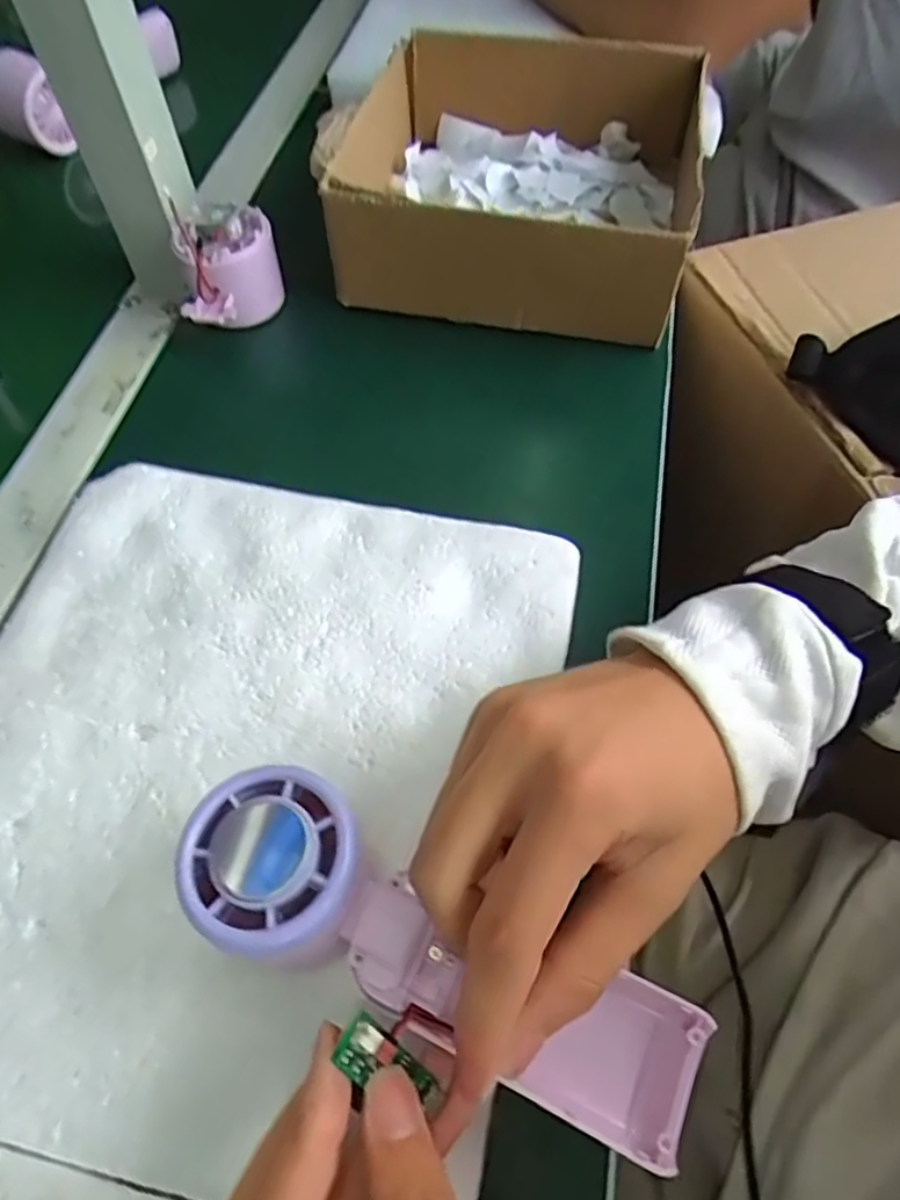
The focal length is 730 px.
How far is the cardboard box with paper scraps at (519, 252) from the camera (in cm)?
46.5
